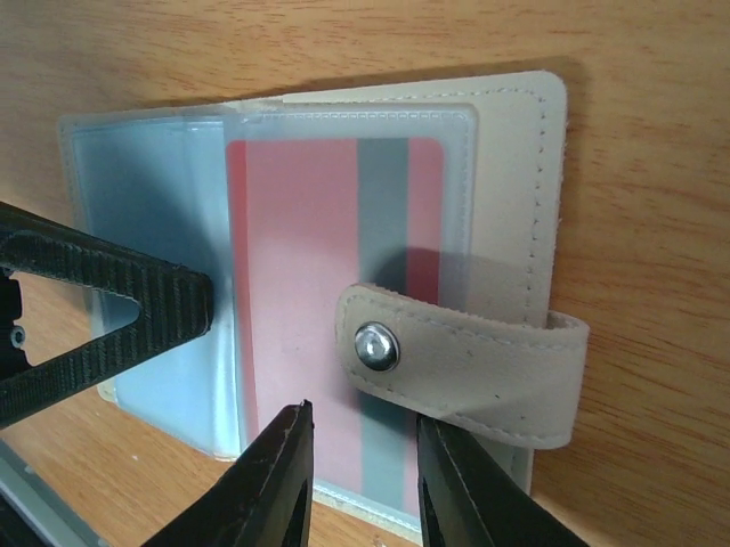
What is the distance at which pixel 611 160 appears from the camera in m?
0.073

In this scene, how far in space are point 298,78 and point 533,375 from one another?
0.262ft

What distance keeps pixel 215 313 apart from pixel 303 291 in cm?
3.4

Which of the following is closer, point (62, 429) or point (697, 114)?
point (697, 114)

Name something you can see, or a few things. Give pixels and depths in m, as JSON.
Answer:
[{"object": "red card", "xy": [297, 296], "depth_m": 0.104}]

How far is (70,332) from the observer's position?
19.0cm

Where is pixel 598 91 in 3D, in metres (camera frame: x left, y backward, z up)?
(-0.038, -0.072, 0.029)

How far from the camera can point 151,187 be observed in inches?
4.91

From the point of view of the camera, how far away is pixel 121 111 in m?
0.140

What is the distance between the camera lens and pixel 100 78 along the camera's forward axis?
14.2 cm

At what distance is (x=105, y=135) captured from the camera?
5.13 inches

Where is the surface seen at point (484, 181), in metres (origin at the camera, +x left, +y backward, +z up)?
(-0.022, -0.079, 0.016)

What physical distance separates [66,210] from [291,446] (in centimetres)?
14.8

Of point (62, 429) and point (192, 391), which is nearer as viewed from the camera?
point (192, 391)

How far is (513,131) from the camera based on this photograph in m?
0.076

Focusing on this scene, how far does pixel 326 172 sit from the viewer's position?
0.093 meters

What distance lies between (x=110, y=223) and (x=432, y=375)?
0.374ft

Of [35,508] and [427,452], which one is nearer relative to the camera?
[427,452]
